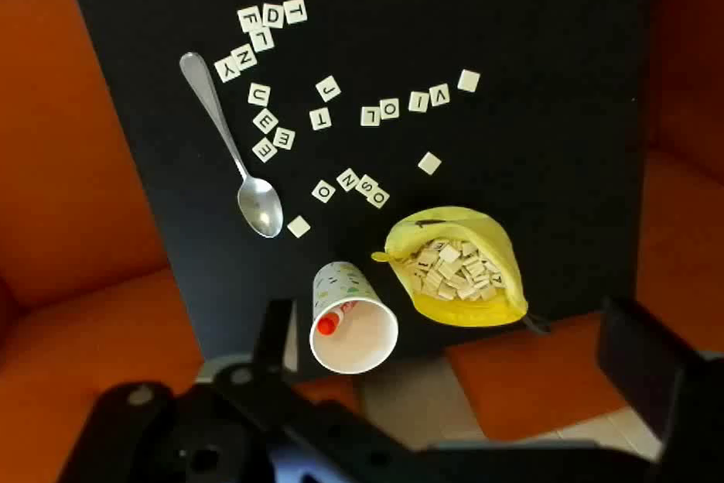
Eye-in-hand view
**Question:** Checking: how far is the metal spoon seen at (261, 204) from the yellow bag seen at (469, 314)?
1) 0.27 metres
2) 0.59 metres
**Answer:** 1

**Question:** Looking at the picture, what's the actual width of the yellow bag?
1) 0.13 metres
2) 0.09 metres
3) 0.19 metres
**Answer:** 1

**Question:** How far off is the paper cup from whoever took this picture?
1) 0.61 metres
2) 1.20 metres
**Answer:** 1

